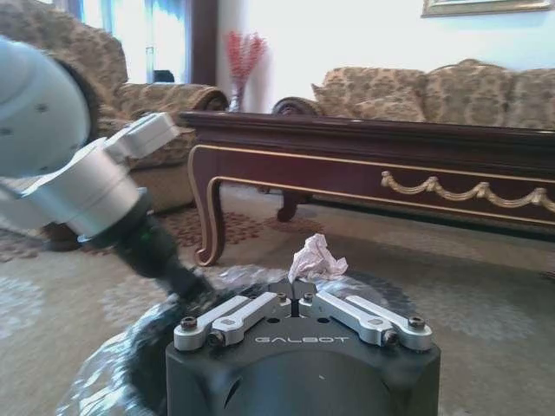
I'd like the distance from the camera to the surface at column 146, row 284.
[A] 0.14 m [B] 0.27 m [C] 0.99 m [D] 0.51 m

[C] 0.99 m

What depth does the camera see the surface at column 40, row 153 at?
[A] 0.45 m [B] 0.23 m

[B] 0.23 m

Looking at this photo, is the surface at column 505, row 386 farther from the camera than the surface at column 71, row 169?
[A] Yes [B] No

[A] Yes

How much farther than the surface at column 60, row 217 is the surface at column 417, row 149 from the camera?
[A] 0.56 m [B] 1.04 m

[A] 0.56 m

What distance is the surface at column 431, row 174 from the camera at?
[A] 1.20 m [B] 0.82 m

[B] 0.82 m

